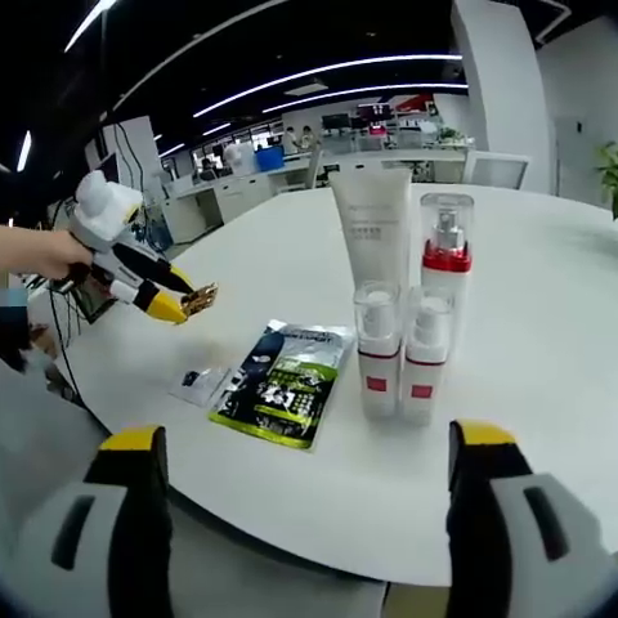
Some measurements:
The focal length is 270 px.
> I'm curious how wide the red-collared pump bottle seen at (376, 296) is. Measure in centimetres.
2.8
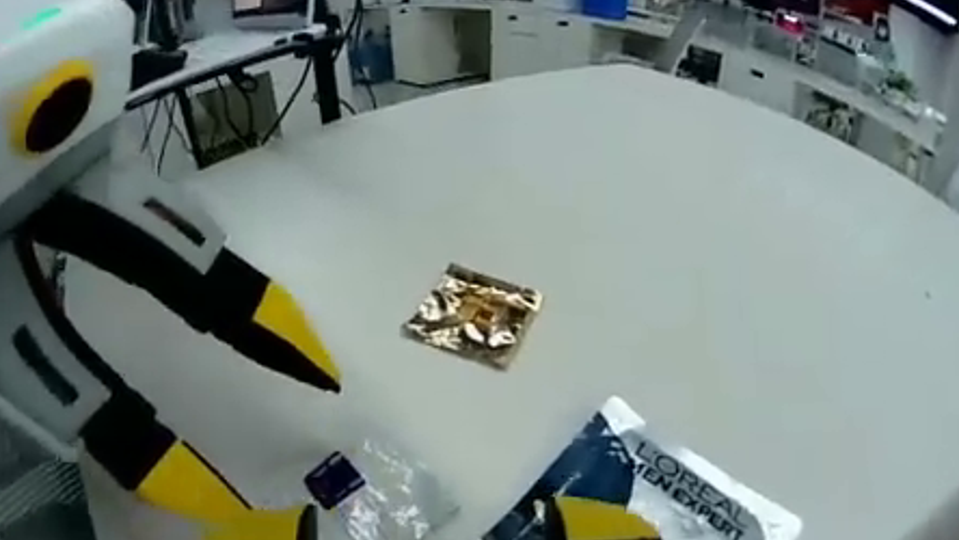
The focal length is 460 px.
> I'm curious how wide the gold foil packet seen at (474, 316) is. Measure in centimetres.
6.4
